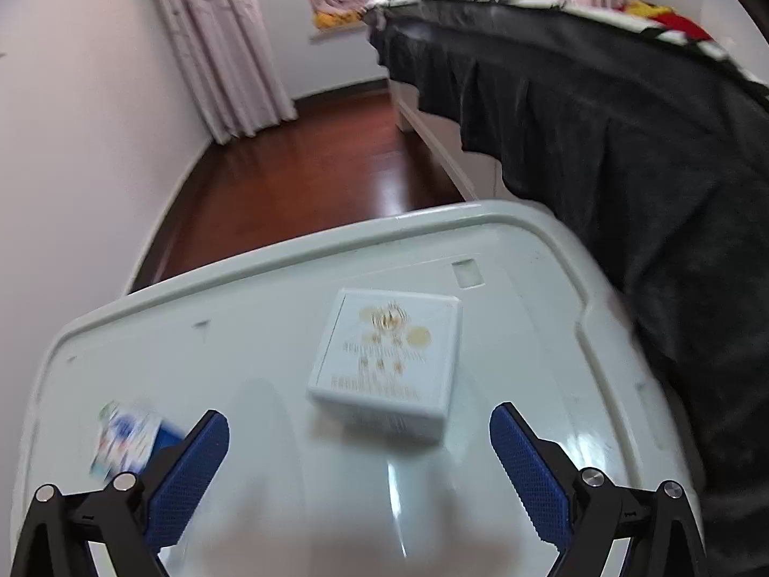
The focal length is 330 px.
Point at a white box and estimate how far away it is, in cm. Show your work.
Pixel: (388, 362)
Opposite edges: (317, 351), (454, 372)
Span in the image = √((454 − 317)² + (372 − 351)²) = 139 px
True span ≈ 6.0 cm
Distance = focal length × true span ÷ span in the image = 330 × 6.0 ÷ 139 = 14.2 cm
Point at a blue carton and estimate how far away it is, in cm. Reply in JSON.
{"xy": [128, 439], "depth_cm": 15.7}
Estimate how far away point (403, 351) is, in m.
0.137
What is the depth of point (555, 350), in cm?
18.4
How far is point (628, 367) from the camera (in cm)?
15.3
